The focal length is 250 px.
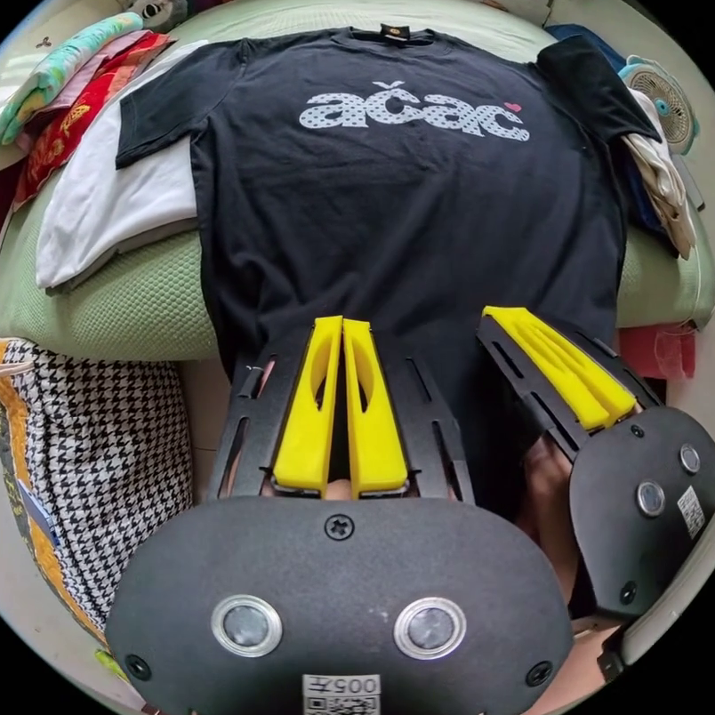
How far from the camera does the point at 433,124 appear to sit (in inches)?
7.95

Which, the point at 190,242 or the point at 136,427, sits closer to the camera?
the point at 190,242

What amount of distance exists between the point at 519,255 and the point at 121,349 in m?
0.472

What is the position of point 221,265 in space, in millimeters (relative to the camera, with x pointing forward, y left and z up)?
(194, 122, 81)

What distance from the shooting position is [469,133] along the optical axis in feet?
0.664

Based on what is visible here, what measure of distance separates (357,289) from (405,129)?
0.673 ft

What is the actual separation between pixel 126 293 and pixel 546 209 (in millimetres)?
491

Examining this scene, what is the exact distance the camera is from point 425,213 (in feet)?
0.658

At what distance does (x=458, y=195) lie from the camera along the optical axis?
20.2 centimetres

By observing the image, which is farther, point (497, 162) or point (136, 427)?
point (136, 427)

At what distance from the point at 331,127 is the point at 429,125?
115mm

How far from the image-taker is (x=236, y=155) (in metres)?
0.192

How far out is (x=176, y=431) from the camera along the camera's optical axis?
54.1 centimetres

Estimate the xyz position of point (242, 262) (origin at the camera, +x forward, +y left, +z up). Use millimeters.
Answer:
(193, 101, 82)

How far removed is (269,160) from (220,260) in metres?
0.120

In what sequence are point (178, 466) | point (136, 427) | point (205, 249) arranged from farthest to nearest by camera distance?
point (178, 466) → point (136, 427) → point (205, 249)

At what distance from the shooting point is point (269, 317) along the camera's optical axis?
0.194 m

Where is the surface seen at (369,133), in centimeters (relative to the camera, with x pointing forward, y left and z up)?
(20.2, -1.6, 24.0)

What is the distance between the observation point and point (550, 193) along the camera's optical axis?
0.666 feet

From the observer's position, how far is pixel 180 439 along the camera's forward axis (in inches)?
21.92

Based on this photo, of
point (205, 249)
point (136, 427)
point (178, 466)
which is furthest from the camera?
point (178, 466)

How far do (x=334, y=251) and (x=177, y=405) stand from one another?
62.4 centimetres
